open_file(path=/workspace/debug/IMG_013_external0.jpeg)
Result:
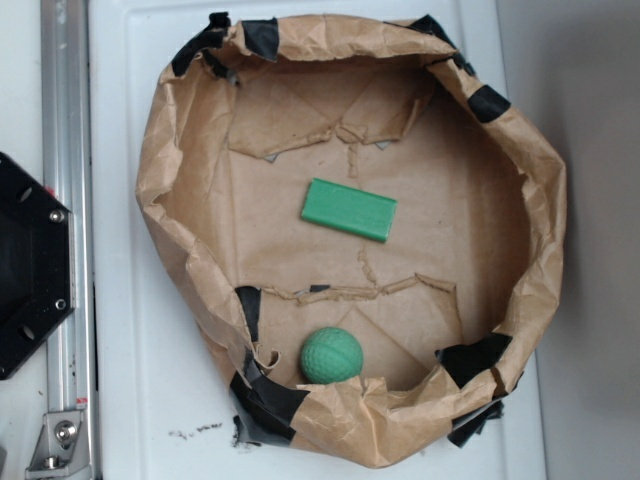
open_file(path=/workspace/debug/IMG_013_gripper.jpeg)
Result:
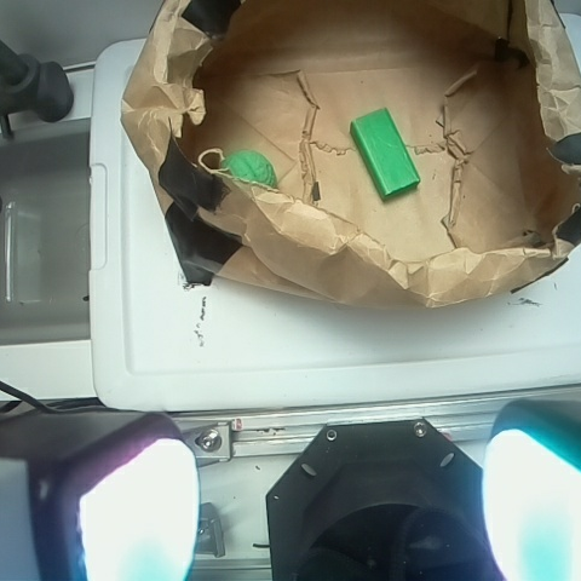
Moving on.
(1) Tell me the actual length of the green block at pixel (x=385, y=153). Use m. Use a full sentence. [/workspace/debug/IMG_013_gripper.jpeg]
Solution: The overall length of the green block at pixel (x=385, y=153) works out to 0.065 metres.
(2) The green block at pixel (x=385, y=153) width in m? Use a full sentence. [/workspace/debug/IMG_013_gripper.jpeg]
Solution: The span of the green block at pixel (x=385, y=153) from edge to edge is 0.033 metres.
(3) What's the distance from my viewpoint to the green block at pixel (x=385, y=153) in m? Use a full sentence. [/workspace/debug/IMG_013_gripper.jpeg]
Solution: Relative to the camera, the green block at pixel (x=385, y=153) sits at a depth of 0.287 metres.
